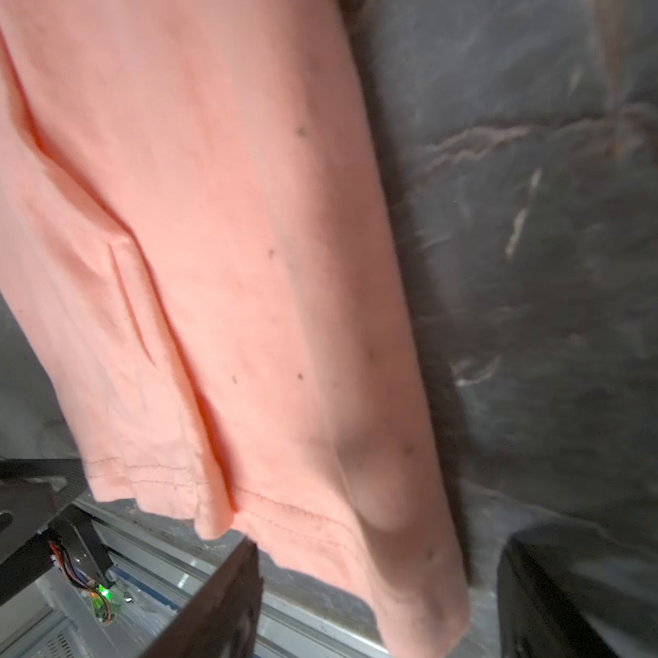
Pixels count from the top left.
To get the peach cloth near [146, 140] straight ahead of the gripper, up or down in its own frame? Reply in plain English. To aim directly at the peach cloth near [146, 140], the end effector must shift, in its own frame, up.
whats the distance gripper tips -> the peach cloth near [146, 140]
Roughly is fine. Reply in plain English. Measured from the fingertips, the peach cloth near [146, 140] is 11 centimetres away.
